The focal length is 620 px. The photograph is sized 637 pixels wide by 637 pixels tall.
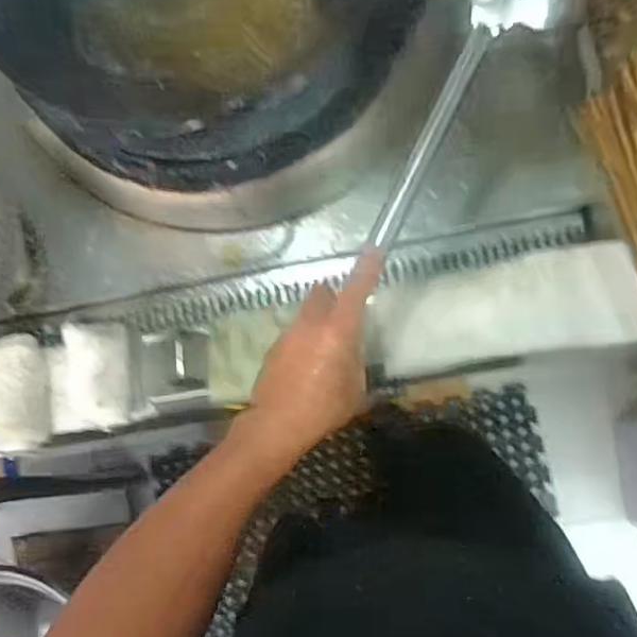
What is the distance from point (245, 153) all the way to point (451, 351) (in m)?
0.30

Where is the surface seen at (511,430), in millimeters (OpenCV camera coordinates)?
(408, 249, 1338)

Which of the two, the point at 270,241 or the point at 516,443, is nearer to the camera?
the point at 270,241

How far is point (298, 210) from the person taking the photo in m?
0.76

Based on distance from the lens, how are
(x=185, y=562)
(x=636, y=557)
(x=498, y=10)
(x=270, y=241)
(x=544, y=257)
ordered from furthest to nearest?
(x=636, y=557)
(x=270, y=241)
(x=544, y=257)
(x=498, y=10)
(x=185, y=562)

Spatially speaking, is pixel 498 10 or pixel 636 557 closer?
pixel 498 10

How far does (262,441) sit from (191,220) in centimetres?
38.0

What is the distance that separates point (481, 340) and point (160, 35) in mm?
454

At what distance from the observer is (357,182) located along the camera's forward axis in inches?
30.35

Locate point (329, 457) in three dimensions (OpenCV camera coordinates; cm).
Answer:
(1.5, 20.3, 87.4)

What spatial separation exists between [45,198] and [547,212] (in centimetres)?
59.5

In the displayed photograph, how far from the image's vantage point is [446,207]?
29.72 inches

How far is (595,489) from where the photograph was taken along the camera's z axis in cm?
135.7

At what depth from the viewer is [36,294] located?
78.2cm

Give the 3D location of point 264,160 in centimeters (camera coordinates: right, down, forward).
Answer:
(-6.0, -16.1, 69.7)

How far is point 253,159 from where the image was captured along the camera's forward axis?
0.69 m

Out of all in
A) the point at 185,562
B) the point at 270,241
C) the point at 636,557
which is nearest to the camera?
the point at 185,562

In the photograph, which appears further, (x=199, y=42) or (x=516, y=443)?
(x=516, y=443)

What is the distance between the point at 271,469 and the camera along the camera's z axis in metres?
0.43

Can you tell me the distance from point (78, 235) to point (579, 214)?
594 millimetres

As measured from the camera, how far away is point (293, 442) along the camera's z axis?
0.44 metres

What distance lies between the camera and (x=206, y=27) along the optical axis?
69.0 centimetres

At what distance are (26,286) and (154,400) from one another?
248 mm
